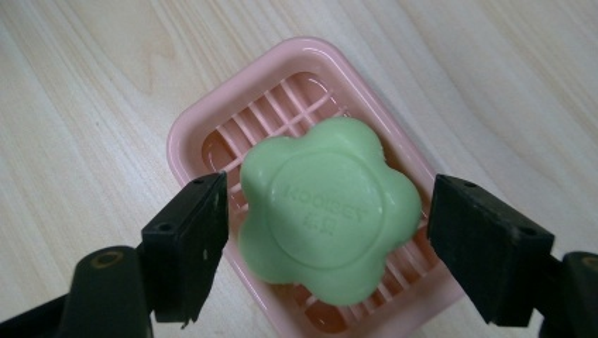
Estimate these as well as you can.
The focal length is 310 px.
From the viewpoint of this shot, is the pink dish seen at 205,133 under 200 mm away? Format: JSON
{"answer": true}
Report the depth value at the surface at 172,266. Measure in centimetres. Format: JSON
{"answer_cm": 6.4}
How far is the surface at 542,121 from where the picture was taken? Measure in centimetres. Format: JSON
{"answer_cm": 14.6}
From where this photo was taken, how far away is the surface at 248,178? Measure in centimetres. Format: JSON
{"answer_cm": 9.5}
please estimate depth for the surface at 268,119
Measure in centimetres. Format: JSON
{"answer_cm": 13.7}
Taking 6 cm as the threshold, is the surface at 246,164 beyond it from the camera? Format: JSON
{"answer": true}
